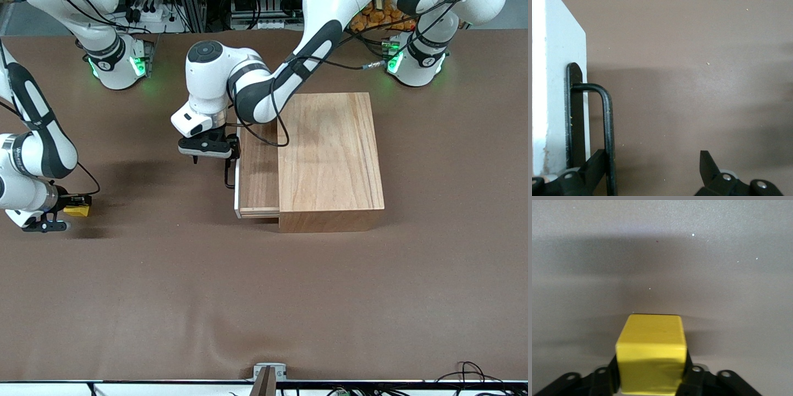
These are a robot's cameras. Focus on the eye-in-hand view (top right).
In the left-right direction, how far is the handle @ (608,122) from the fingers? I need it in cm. 3.9 cm left
